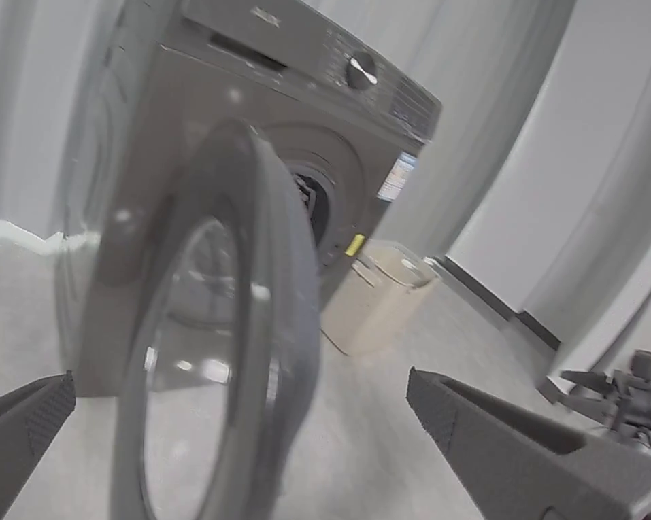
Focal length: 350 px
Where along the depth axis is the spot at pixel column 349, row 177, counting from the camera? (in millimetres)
664
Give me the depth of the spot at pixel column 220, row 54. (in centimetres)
36.0
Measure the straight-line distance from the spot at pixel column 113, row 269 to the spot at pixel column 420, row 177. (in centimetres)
175.9
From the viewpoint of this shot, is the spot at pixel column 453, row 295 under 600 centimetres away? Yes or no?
Yes
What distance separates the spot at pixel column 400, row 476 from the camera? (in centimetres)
95.0
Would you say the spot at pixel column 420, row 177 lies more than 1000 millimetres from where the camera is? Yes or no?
Yes
